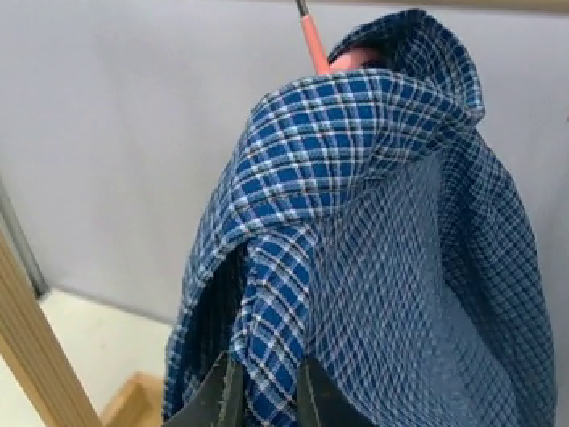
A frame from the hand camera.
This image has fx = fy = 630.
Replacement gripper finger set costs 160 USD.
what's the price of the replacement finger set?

The replacement finger set costs 160 USD.

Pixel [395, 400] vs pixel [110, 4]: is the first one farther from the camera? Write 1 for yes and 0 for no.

0

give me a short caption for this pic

Blue checked garment hanging up

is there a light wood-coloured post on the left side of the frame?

Yes, a light wood-coloured post runs along the left side.

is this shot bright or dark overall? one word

Bright

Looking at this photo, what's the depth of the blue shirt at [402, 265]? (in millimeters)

194 millimetres

